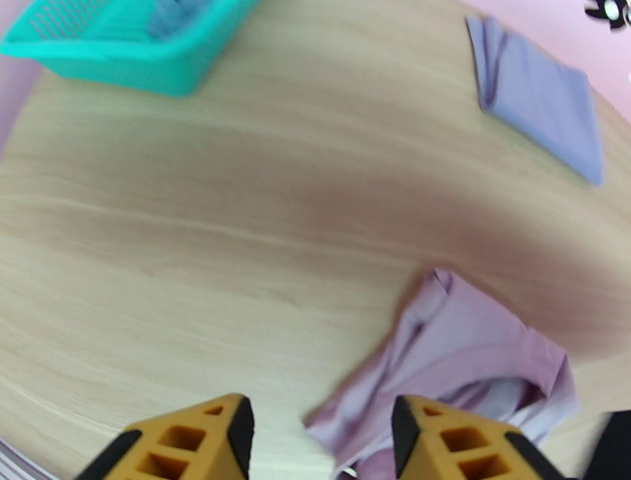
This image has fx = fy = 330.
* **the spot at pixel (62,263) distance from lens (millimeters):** 212
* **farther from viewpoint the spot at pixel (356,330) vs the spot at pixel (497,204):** spot at pixel (497,204)
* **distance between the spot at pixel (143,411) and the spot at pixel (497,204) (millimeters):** 366
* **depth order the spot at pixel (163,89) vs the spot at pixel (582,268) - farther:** spot at pixel (582,268)
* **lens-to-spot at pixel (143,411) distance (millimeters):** 205
